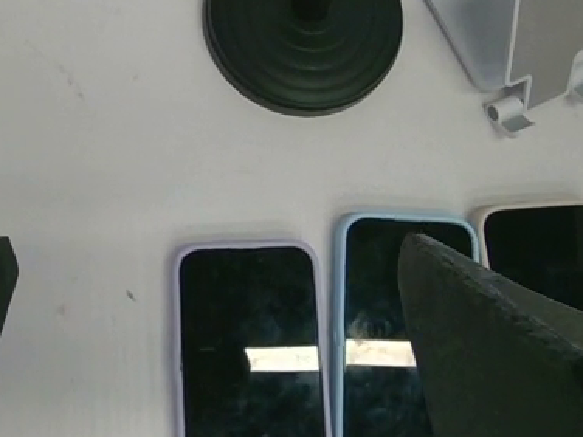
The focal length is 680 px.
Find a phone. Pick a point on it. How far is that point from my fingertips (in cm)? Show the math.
Where the fingertips would meet: pixel (202, 250), depth ≈ 14.9 cm
Phone: pixel (251, 406), depth ≈ 33.0 cm
Ahead = object depth - fingertip depth = 33.0 - 14.9 = 18.1 cm
Right of the fingertips ≈ 2.2 cm
Down from the fingertips ≈ 9.9 cm
Total distance = √(ahead² + right² + down²) = √(18.1² + 2.2² + 9.9²) = 20.7 cm
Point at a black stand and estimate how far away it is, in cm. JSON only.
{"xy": [303, 0], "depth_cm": 35.8}
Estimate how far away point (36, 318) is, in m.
0.342
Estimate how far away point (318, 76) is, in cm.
36.7
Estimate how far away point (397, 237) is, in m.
0.356
